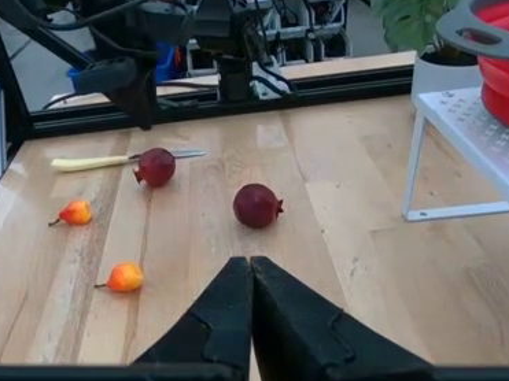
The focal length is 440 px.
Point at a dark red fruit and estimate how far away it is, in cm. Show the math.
Pixel: (257, 203)
Opposite edges: (240, 190), (272, 222)
Span in pixels = √((272 - 240)² + (222 - 190)²) = 45 px
True span ≈ 4.8 cm
Depth = focal length × true span / span in pixels = 440 × 4.8 / 45 = 46.9 cm
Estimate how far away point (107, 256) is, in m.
0.47
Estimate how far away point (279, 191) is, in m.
0.53
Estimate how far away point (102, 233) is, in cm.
50.7
